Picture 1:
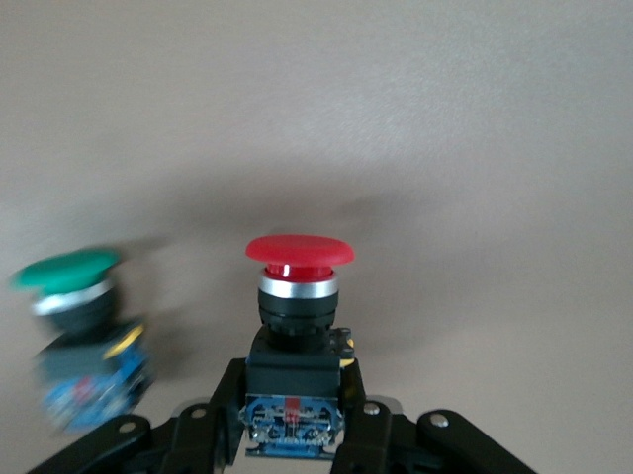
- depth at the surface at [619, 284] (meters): 0.195
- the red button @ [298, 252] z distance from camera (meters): 0.138
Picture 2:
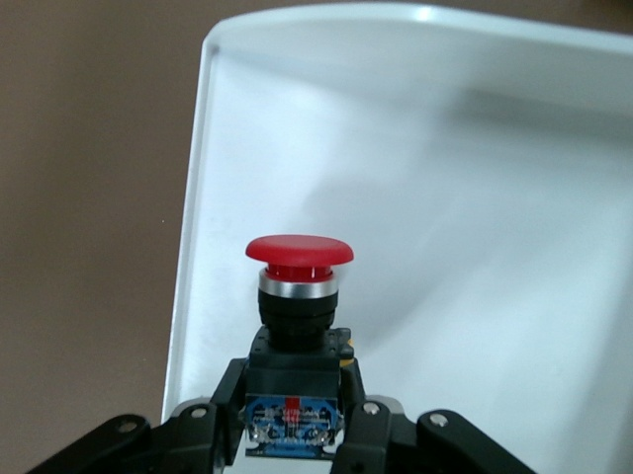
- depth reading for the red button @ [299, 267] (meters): 0.133
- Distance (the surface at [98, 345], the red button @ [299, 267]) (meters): 0.319
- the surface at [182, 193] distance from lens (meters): 0.332
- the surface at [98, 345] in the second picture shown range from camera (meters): 0.361
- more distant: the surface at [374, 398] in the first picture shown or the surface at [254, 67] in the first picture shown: surface at [374, 398] in the first picture shown
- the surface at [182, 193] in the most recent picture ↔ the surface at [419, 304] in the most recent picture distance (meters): 0.224
